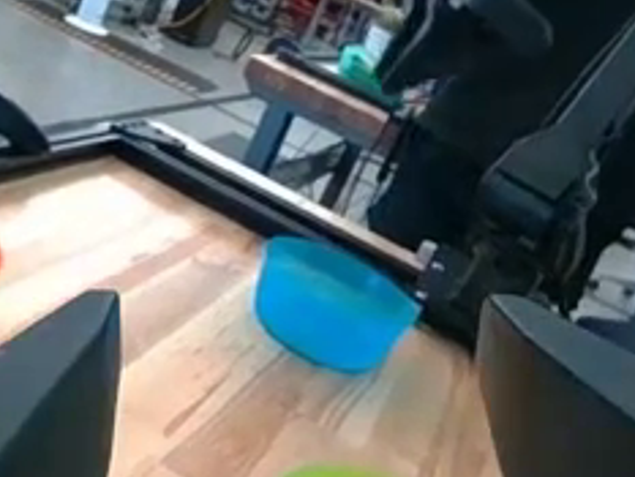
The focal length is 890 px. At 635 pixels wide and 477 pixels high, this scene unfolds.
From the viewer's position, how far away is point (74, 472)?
0.086 metres

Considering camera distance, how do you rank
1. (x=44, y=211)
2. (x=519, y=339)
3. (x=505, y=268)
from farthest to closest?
(x=505, y=268)
(x=44, y=211)
(x=519, y=339)

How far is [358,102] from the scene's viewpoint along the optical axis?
187.2 centimetres

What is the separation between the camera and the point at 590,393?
0.082m

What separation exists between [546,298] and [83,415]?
2.440 feet

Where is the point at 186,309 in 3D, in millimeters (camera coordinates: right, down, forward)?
(-91, 48, 605)

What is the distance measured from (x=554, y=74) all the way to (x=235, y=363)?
0.297 m

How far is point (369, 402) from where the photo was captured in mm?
605

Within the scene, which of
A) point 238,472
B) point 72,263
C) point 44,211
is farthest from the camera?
point 44,211

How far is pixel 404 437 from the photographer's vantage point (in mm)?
582

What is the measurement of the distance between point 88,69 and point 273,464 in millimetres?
4731

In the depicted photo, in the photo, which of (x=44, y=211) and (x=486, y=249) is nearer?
(x=44, y=211)

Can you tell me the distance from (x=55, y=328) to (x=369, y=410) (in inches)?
20.24

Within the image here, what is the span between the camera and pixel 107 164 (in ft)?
2.675

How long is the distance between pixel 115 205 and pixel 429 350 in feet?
0.935

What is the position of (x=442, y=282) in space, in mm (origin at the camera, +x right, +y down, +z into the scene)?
(112, 39, 823)

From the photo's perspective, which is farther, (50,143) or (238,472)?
(50,143)

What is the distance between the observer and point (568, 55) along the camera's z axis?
24.22 inches

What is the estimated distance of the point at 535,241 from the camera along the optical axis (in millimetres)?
746

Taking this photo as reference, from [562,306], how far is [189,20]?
4791 mm

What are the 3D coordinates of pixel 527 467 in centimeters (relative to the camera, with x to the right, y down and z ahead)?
(2.2, 2.4, 9.6)

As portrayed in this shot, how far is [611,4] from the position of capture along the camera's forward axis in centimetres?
58.8
